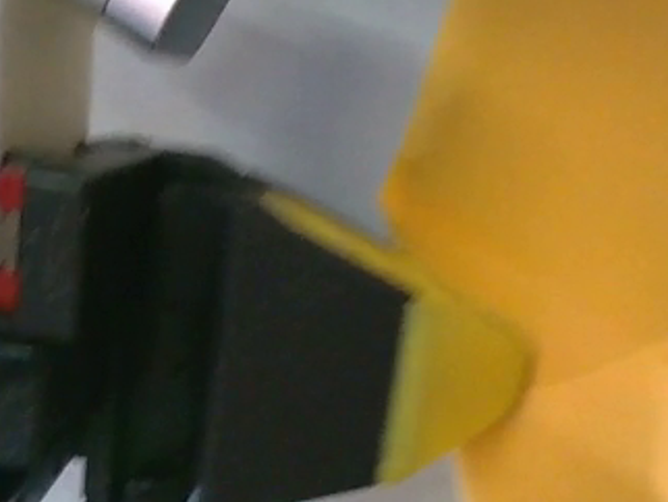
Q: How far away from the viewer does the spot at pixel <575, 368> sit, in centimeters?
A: 16.0
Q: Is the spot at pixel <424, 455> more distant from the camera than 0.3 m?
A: No
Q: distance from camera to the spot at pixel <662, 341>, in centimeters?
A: 14.8
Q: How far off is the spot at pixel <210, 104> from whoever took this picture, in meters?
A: 0.241
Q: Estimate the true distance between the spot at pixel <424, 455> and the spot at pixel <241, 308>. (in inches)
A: 1.7
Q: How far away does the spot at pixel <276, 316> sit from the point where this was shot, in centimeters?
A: 13.8
